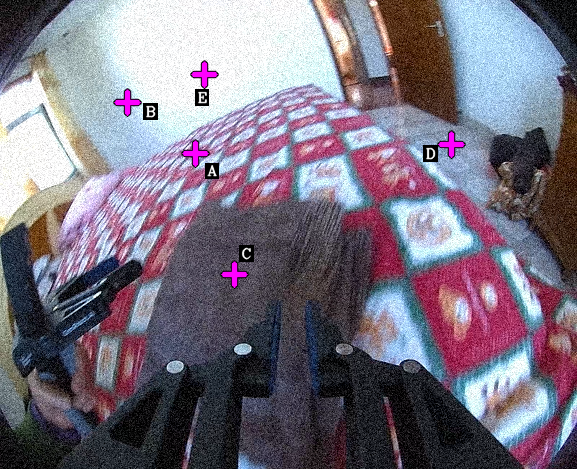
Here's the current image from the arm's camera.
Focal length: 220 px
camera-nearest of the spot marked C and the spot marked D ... The spot marked C.
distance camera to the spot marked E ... 153 cm.
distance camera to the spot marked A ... 70 cm.
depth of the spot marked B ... 148 cm.
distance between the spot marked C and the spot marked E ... 229 cm.
